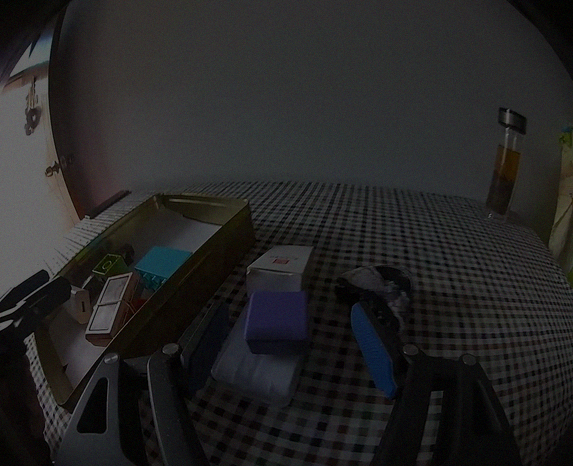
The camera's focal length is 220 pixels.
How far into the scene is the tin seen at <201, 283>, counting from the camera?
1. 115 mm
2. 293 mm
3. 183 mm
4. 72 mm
3. 183 mm
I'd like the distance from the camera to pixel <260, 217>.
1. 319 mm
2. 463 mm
1. 319 mm
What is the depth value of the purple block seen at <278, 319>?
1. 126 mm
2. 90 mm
1. 126 mm
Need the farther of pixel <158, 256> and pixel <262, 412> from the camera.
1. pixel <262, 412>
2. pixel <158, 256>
2. pixel <158, 256>
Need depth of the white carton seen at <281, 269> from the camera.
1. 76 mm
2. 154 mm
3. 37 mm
2. 154 mm
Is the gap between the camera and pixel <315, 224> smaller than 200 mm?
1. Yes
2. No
2. No
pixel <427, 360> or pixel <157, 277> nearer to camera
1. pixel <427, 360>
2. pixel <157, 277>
1. pixel <427, 360>
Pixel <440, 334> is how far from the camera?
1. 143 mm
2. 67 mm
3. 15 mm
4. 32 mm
1. 143 mm
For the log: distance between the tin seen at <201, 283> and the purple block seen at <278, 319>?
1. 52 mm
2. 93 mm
2. 93 mm
